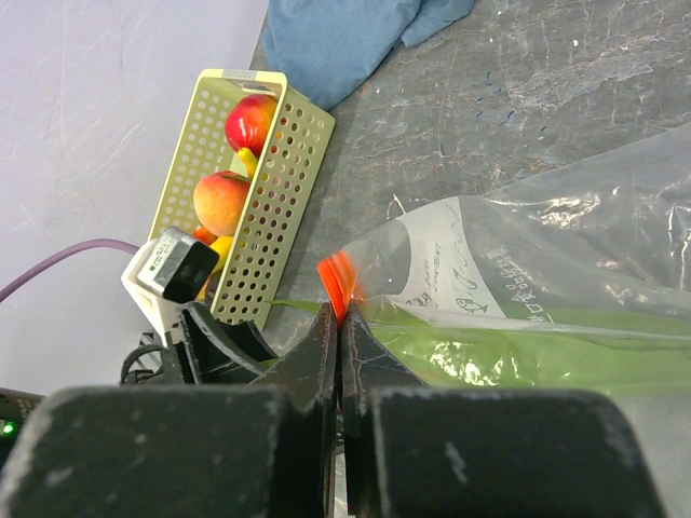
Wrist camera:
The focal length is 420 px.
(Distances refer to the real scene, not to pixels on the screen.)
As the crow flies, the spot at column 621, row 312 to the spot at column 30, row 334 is 73 cm.
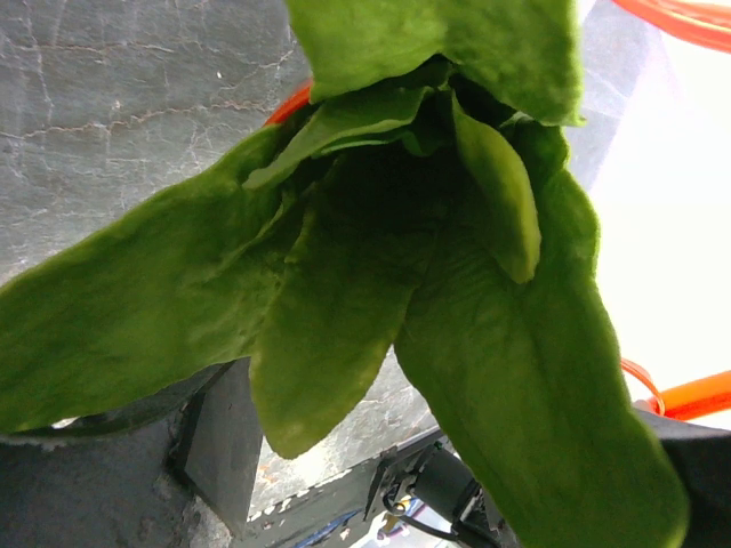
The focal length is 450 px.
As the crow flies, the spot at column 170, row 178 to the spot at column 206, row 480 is 12 cm.
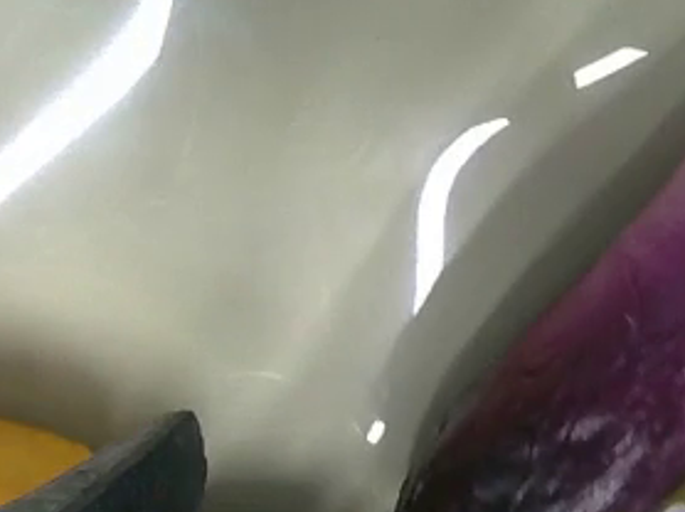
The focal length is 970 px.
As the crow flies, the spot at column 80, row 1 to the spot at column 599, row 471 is 12 cm.
